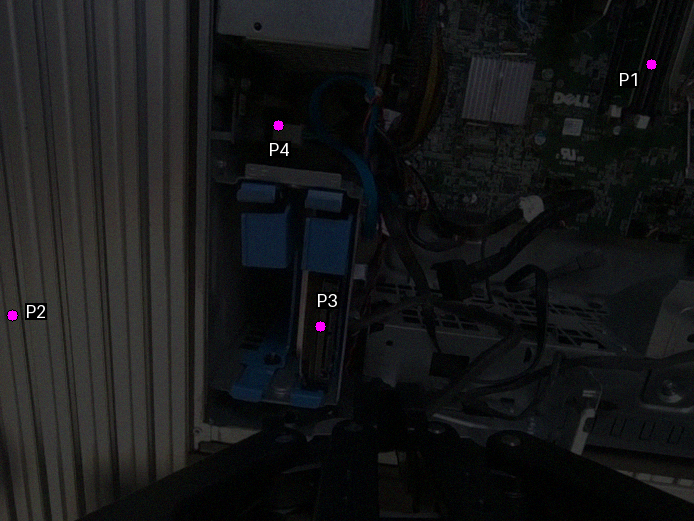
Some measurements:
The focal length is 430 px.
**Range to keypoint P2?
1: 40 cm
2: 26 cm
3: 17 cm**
1

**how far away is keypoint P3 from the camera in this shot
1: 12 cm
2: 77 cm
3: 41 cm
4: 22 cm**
4

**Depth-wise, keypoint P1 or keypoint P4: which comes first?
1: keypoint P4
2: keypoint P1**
1

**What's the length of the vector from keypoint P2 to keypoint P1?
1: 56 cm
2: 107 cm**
1

